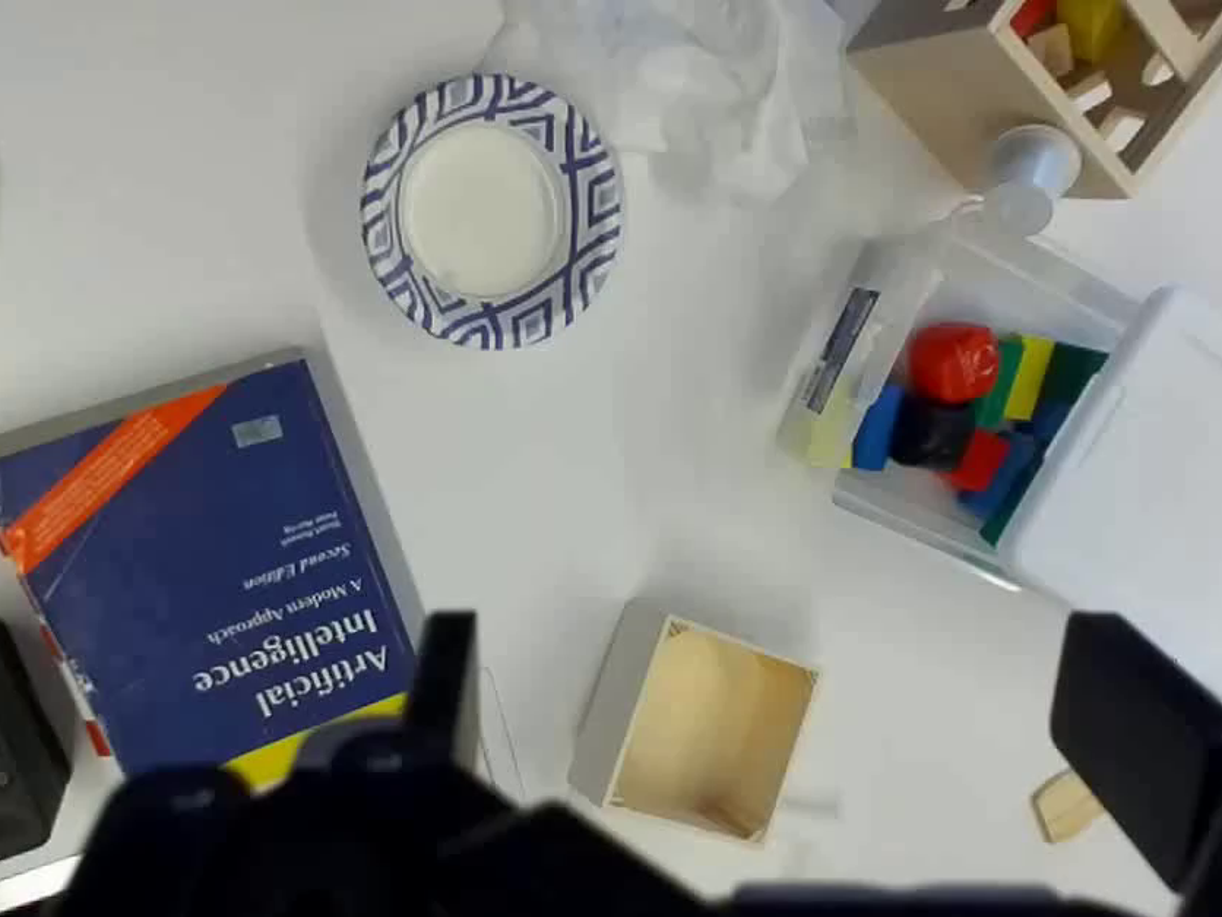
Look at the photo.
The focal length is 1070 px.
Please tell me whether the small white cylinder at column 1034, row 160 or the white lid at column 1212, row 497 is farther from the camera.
the white lid
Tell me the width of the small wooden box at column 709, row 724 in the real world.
14.8 centimeters
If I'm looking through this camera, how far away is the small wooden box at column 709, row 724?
79.6 centimeters
